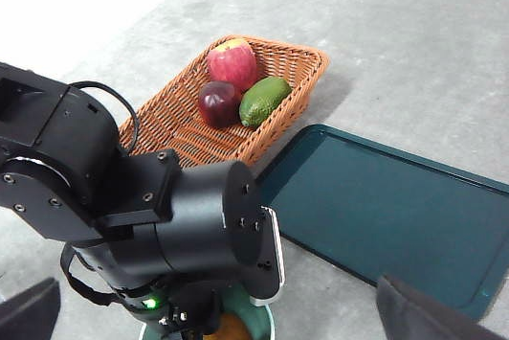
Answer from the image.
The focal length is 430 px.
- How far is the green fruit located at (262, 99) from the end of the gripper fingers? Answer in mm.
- Around 446 millimeters.
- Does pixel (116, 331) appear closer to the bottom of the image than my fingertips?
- Yes.
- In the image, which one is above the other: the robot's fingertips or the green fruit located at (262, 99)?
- The green fruit located at (262, 99).
